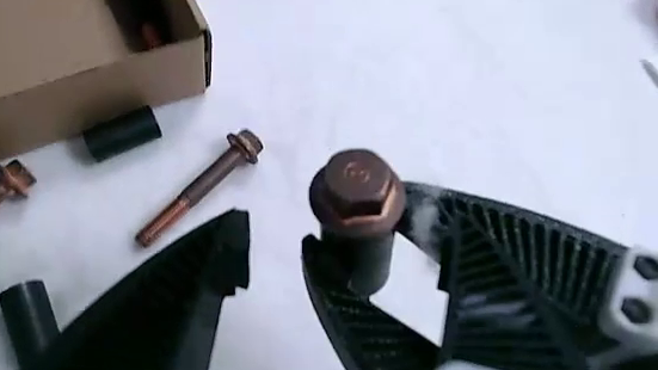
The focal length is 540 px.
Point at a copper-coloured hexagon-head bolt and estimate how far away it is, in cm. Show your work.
Position in the image: (356, 191)
Opposite edges: (323, 242), (404, 195)
Size in the image = sqrt((404 - 323)**2 + (242 - 195)**2) = 94 px
Real size ~ 2.1 cm
Distance = focal length * real size / size in the image = 540 * 2.1 / 94 = 12.1 cm
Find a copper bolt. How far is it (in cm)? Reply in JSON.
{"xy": [245, 147], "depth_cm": 26.2}
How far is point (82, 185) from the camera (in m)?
0.258
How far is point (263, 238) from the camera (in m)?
0.257
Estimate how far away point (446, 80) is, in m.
0.308
